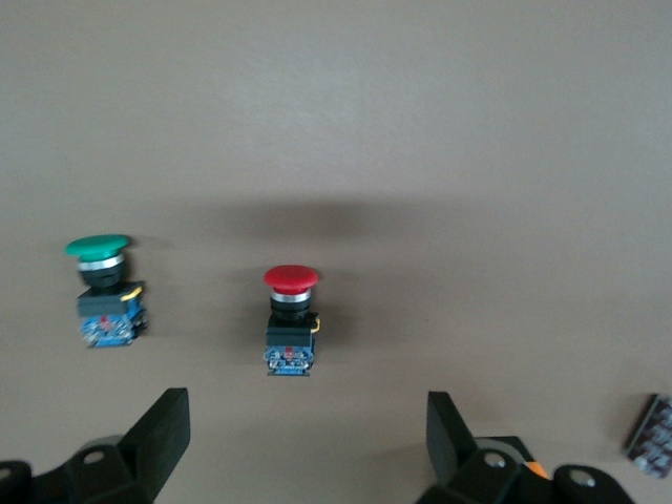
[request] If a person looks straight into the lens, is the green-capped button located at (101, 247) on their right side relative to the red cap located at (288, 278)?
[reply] yes
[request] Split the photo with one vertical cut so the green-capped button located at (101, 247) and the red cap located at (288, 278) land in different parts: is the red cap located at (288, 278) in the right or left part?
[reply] right
